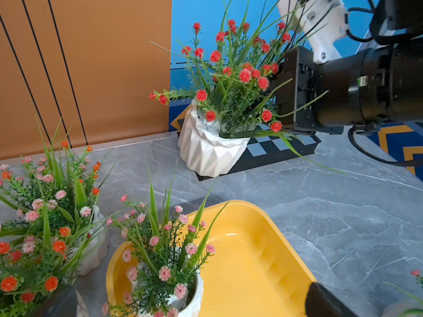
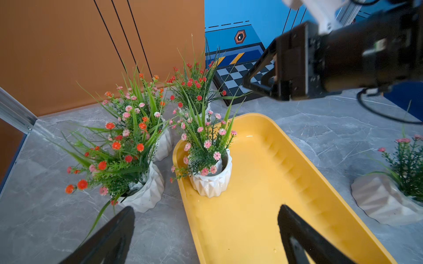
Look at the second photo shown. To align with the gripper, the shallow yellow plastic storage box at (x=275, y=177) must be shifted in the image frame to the left.
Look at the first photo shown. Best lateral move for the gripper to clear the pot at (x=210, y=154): left.
